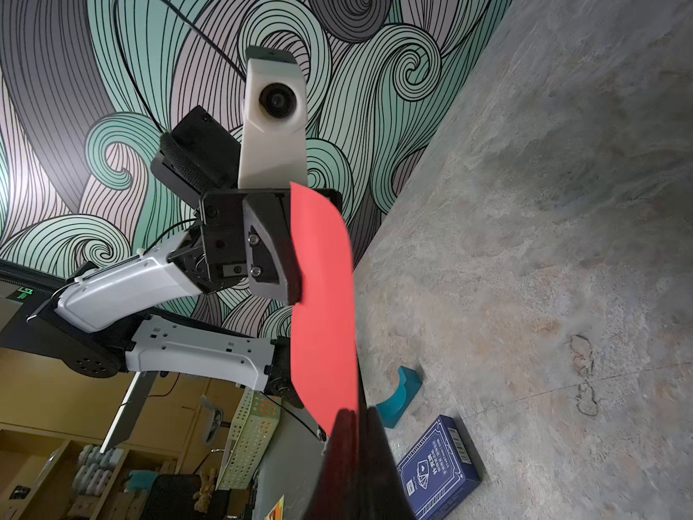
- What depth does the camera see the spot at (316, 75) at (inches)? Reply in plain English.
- About 22.9 inches.
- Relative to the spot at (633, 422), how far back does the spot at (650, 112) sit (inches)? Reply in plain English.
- The spot at (650, 112) is 2.1 inches farther back.
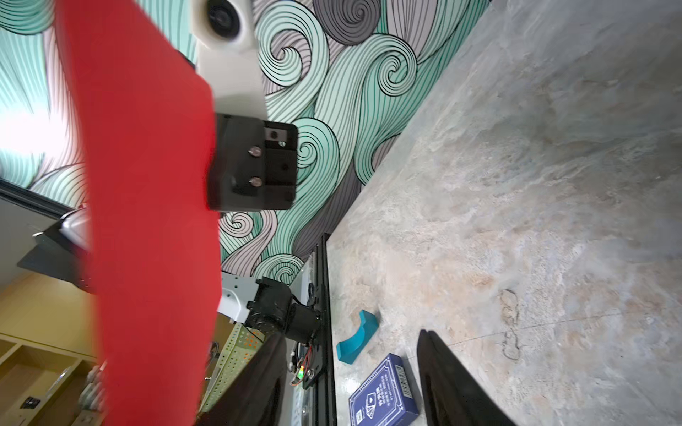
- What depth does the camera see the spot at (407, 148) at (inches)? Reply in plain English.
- About 21.7 inches.
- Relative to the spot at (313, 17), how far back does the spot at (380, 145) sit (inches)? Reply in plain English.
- The spot at (380, 145) is 5.7 inches farther back.
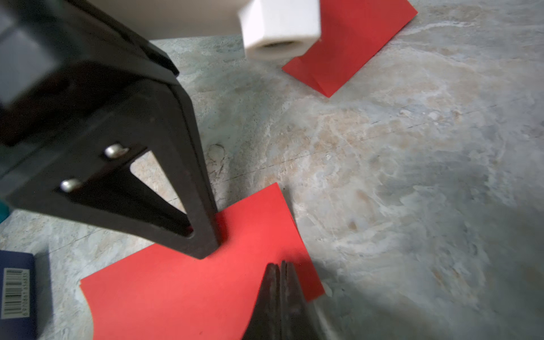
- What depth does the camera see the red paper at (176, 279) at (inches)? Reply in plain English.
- About 4.0 inches.
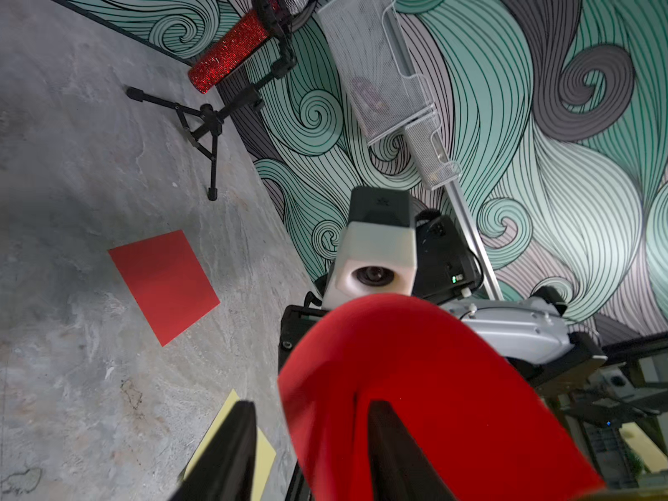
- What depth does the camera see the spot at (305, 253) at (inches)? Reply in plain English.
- About 33.2 inches.
